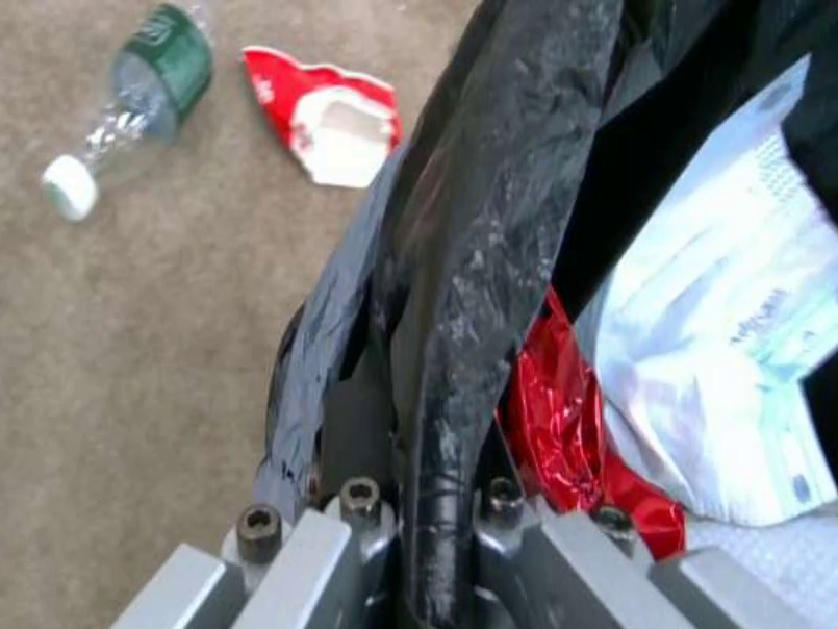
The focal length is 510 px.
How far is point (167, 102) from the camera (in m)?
0.393
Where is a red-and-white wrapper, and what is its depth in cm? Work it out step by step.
Position in the image: (327, 112)
Endpoints: (303, 168), (330, 64)
Size in the image = sqrt((330 - 303)^2 + (168 - 64)^2) = 107 px
Real size ≈ 10.4 cm
Depth = focal length * real size / size in the image = 510 * 10.4 / 107 = 49.6 cm
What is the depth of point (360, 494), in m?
0.097
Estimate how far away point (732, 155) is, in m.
0.182
